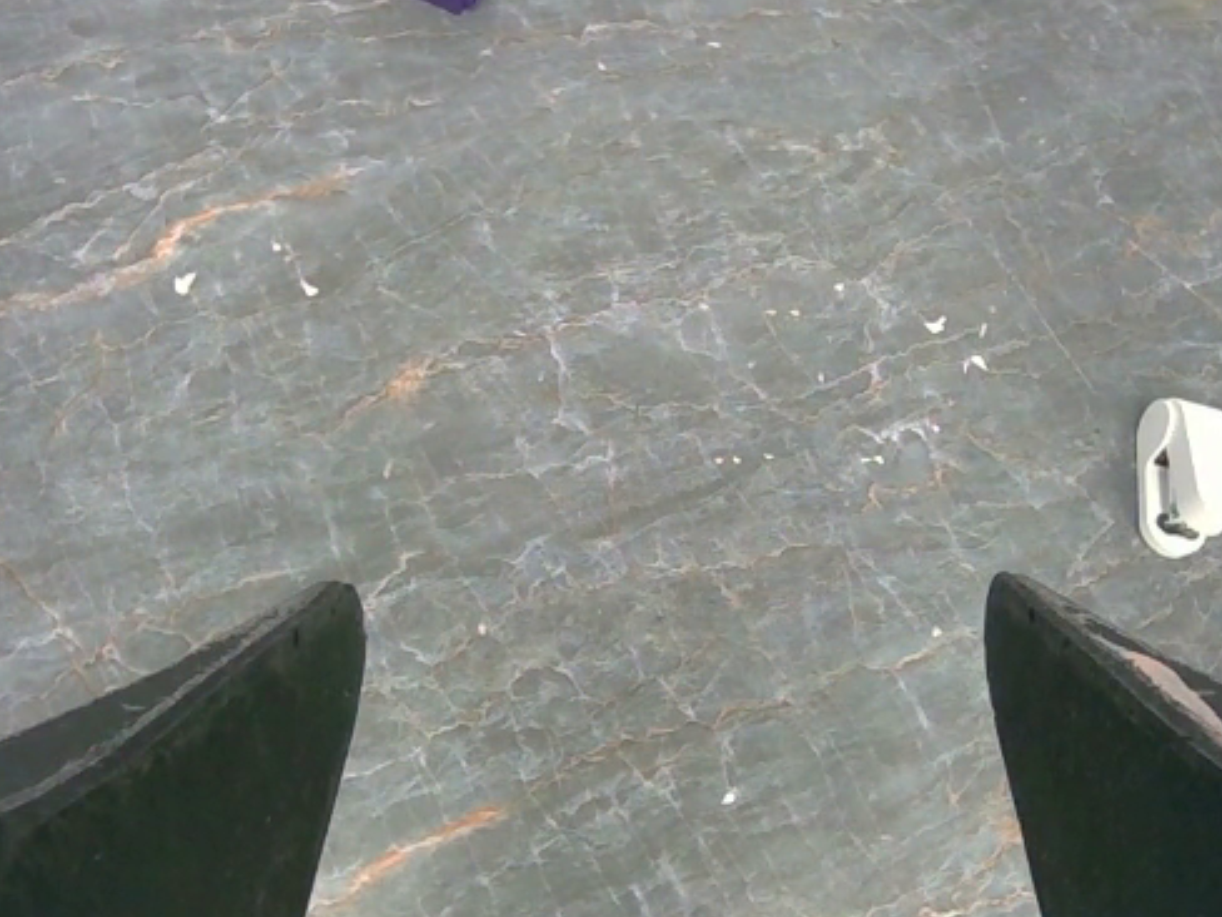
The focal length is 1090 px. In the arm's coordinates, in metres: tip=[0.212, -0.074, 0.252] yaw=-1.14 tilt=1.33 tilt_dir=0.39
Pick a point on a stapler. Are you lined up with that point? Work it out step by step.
Stapler: pixel (1193, 492)
Where the gripper would land if lowered straight down: (555, 832)
Offset right in the image ≈ 0.245 m
Offset up in the image ≈ 0.129 m
Image right, in the arm's axes = (cos(yaw), sin(yaw)) = (cos(-1.14), sin(-1.14)) = (0.418, -0.909)
Image up, in the arm's axes = (-sin(yaw), cos(yaw)) = (0.909, 0.418)
Move = offset right × image right + offset up × image up = 0.245 × (0.418, -0.909) + 0.129 × (0.909, 0.418) = (0.220, -0.169) m
Target = tip + move = (0.212, -0.074) + (0.220, -0.169) = (0.432, -0.243) m
Length of the move = √(0.220² + (-0.169)²) = 0.277 m
Lined up (within 0.02 m)? 0.277 ≥ 0.02, so no
